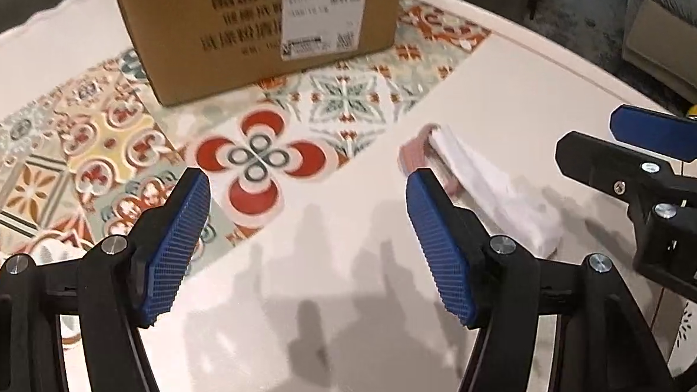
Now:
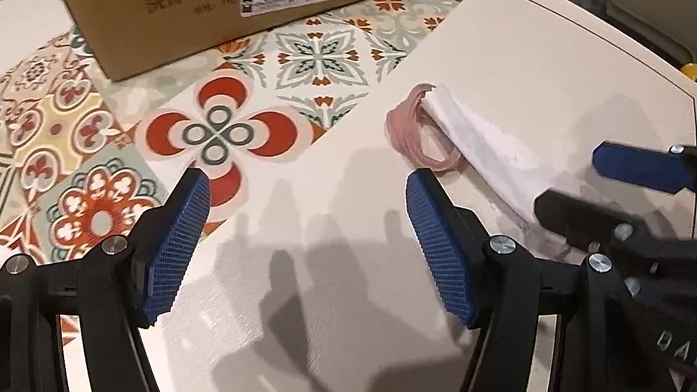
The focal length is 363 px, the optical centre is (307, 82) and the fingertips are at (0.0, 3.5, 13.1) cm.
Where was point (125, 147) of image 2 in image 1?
[176, 163]
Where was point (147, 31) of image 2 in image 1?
[200, 67]
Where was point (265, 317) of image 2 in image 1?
[287, 334]
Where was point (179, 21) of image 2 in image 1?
[228, 60]
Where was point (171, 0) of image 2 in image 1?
[223, 43]
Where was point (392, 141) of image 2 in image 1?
[404, 171]
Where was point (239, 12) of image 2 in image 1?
[280, 55]
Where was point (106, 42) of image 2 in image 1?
[164, 74]
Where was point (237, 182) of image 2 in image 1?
[274, 197]
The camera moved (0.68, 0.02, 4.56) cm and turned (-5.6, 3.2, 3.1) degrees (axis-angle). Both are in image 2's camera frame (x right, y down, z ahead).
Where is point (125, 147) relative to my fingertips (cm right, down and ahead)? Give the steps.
Match in image 1: (176, 163)
Lens distortion: too large to triangulate
Depth by eye ≈ 20.8 cm
Right of the camera ≈ -11.6 cm
Down from the camera ≈ 4.1 cm
Offset = (right, down, depth) - fingertips = (-11.6, 4.1, 20.8) - (0.0, 3.5, 13.1) = (-11.6, 0.6, 7.7) cm
Between the fingers? no
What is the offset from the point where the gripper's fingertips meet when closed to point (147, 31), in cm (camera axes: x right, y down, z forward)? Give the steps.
Match in image 1: (200, 67)
Lens distortion: too large to triangulate
Depth by eye ≈ 23.2 cm
Right of the camera ≈ -11.1 cm
Down from the camera ≈ -3.5 cm
Offset = (right, down, depth) - fingertips = (-11.1, -3.5, 23.2) - (0.0, 3.5, 13.1) = (-11.1, -7.0, 10.1) cm
Between the fingers? no
